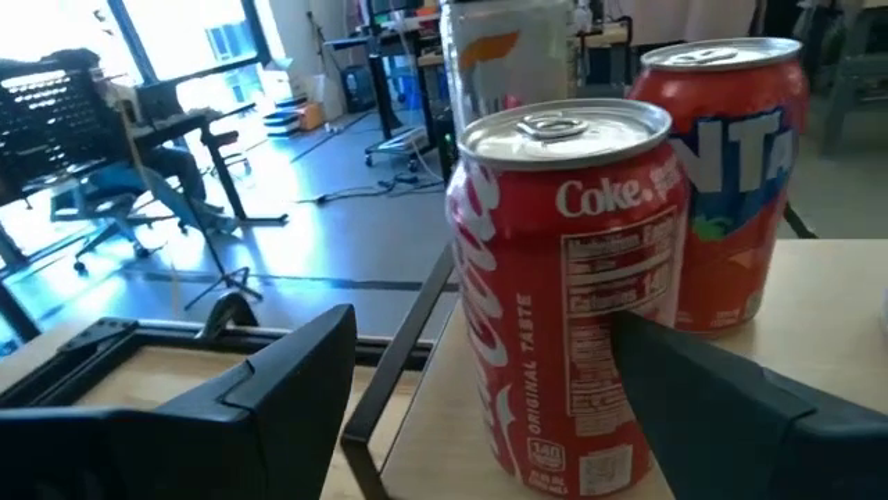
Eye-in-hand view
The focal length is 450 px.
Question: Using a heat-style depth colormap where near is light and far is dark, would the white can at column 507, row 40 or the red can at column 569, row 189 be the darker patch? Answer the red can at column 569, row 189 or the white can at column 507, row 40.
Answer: The white can.

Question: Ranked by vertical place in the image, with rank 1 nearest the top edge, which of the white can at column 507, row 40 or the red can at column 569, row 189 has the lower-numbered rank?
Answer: The white can.

